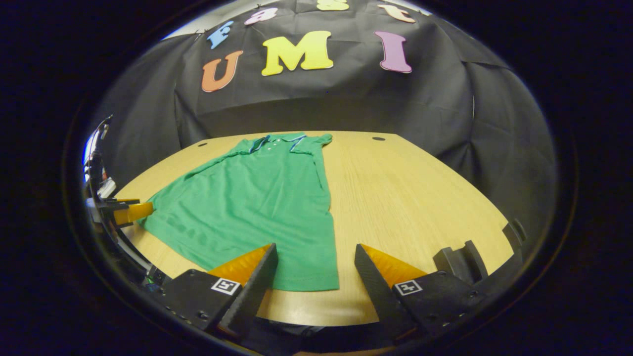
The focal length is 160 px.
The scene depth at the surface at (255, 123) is 71.6 cm.
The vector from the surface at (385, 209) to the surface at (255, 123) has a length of 75.8 cm.
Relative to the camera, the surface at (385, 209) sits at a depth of 22.0 cm.
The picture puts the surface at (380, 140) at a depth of 56.3 cm.
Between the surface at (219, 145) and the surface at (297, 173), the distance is 52.4 cm.
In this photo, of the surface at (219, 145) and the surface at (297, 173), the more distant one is the surface at (219, 145).
